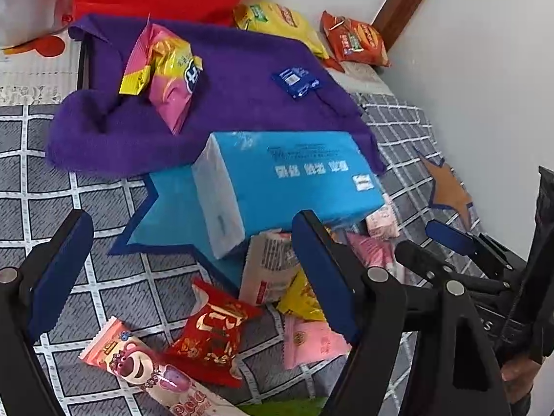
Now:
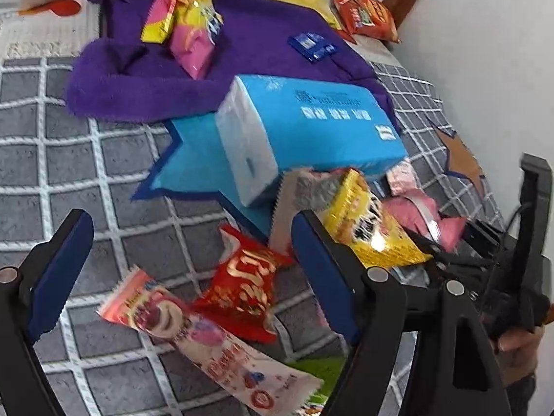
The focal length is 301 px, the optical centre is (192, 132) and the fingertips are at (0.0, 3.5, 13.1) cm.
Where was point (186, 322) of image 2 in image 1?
[156, 371]
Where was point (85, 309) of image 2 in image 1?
[68, 353]
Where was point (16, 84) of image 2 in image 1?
out of view
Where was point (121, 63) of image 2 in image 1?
[100, 114]
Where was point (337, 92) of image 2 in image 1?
[314, 143]
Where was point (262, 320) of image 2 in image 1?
[227, 368]
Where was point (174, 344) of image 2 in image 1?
[145, 390]
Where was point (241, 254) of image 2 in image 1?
[209, 309]
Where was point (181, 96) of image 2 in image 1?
[158, 151]
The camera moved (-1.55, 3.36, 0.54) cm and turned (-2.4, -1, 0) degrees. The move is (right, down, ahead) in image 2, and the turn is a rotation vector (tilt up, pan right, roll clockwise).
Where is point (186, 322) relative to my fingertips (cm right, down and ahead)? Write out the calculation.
Match in image 1: (156, 371)
Lens distortion: too large to triangulate
Depth ≈ 13.2 cm
Right of the camera ≈ -0.3 cm
Down from the camera ≈ 9.7 cm
From the fingertips = (right, down, depth) - fingertips = (-0.3, 9.7, 13.2) - (0.0, 3.5, 13.1) = (-0.3, 6.2, 0.1) cm
Is that point where the fingertips would close? no
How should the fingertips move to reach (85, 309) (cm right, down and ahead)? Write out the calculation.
Match in image 1: (68, 353)
Lens distortion: too large to triangulate
Depth ≈ 14.2 cm
Right of the camera ≈ -6.1 cm
Down from the camera ≈ 10.0 cm
From the fingertips = (right, down, depth) - fingertips = (-6.1, 10.0, 14.2) - (0.0, 3.5, 13.1) = (-6.1, 6.5, 1.1) cm
Is that point where the fingertips would close? no
